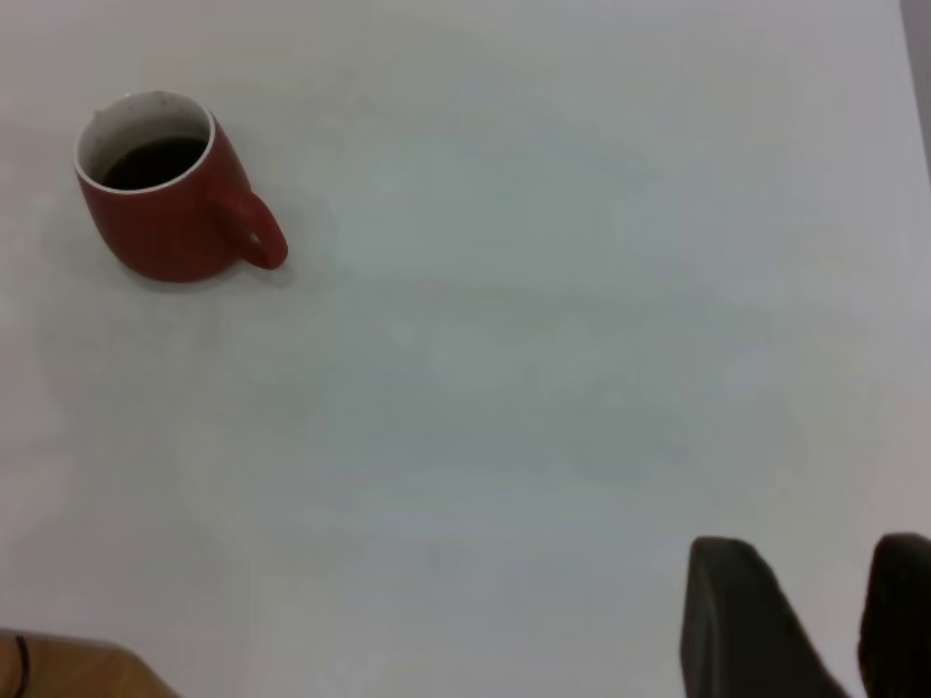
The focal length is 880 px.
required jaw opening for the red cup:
9cm.
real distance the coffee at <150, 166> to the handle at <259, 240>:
9cm.
